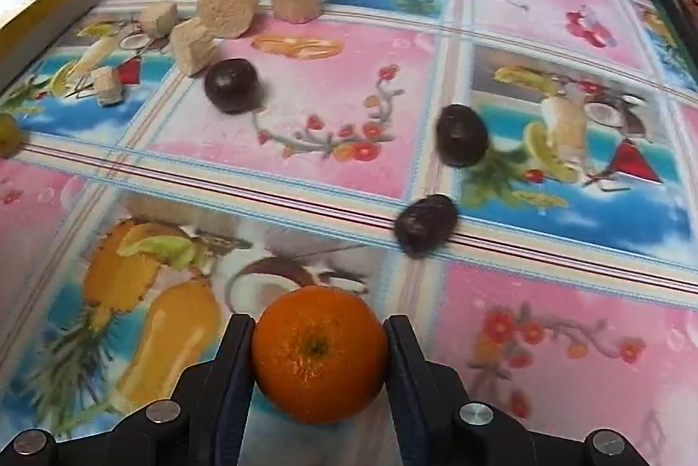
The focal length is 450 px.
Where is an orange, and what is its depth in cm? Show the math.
Position in the image: (319, 344)
Endpoints: (259, 384), (380, 324)
Apparent size = √((380 − 259)² + (384 − 324)²) = 135 px
True size ≈ 3.2 cm
Distance = focal length × true size ÷ apparent size = 450 × 3.2 ÷ 135 = 10.7 cm
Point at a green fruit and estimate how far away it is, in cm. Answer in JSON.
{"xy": [1, 136], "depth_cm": 20.3}
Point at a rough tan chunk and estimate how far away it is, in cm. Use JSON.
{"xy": [229, 0], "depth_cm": 23.8}
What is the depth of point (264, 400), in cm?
13.5
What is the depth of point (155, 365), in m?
0.143
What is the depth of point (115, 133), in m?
0.216
